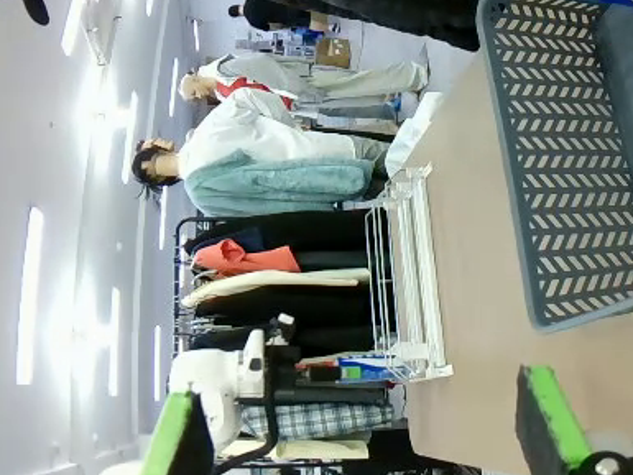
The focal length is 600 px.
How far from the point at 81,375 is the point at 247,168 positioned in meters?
2.647

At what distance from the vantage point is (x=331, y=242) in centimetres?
206.3

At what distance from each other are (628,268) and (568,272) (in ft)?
0.203

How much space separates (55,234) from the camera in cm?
361.1

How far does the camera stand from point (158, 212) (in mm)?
5318

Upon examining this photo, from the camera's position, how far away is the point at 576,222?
18.76 inches

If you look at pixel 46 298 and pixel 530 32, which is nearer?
pixel 530 32

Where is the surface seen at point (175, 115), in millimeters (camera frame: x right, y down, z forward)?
(-1280, -1067, 5164)

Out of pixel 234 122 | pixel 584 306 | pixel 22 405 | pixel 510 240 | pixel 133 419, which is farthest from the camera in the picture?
pixel 133 419

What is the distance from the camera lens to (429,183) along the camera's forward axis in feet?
3.899

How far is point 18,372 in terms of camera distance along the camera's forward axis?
3082 millimetres

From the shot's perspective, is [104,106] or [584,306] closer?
[584,306]

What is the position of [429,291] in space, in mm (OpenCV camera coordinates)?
(216, 106, 1128)

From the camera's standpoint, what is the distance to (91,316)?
4.102m

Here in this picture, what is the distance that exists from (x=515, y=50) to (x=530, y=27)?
0.032 m

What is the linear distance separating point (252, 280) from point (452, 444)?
0.922 metres

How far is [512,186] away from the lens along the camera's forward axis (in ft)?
1.557

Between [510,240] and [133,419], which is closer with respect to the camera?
[510,240]

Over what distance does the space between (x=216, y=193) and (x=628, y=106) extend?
64.48 inches

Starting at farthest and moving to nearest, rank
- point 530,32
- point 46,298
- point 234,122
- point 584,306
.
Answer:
1. point 46,298
2. point 234,122
3. point 530,32
4. point 584,306

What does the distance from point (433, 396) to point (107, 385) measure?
12.177 ft

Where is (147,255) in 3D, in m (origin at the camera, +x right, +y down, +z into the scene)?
(-1.523, 0.177, 5.218)

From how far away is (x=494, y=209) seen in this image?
852 millimetres
